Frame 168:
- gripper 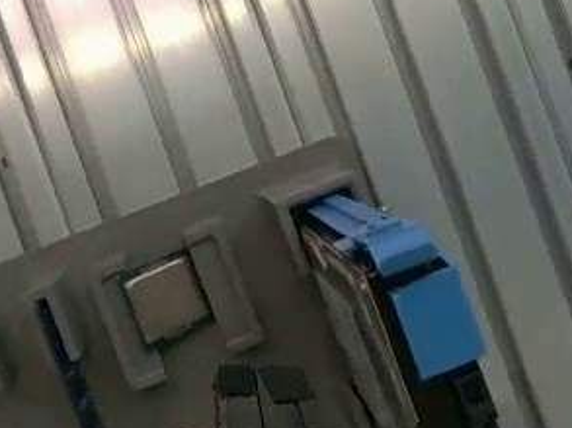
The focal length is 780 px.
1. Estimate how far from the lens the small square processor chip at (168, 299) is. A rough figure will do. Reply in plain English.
Estimated at 35 cm.
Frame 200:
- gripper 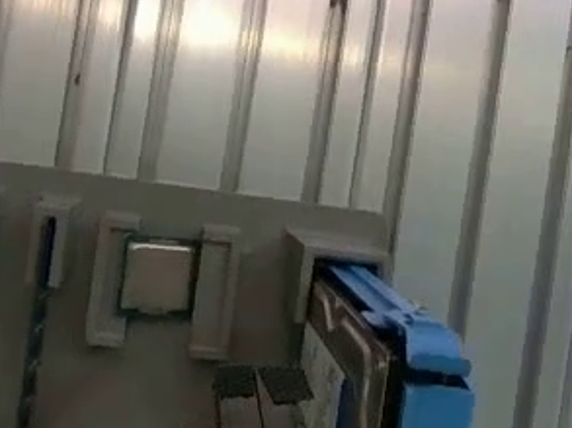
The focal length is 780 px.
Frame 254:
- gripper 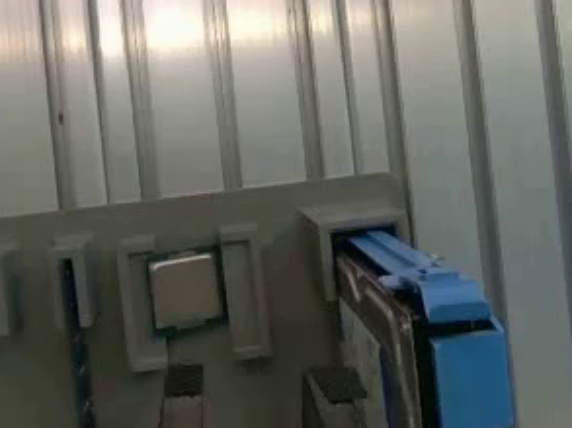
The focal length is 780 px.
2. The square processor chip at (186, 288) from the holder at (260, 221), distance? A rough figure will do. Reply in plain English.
roughly 5 cm
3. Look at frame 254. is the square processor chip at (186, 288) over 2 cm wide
Yes.
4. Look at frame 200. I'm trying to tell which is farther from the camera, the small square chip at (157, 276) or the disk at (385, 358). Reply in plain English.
The small square chip is deeper.
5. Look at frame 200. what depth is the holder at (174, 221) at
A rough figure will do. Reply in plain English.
About 36 cm.
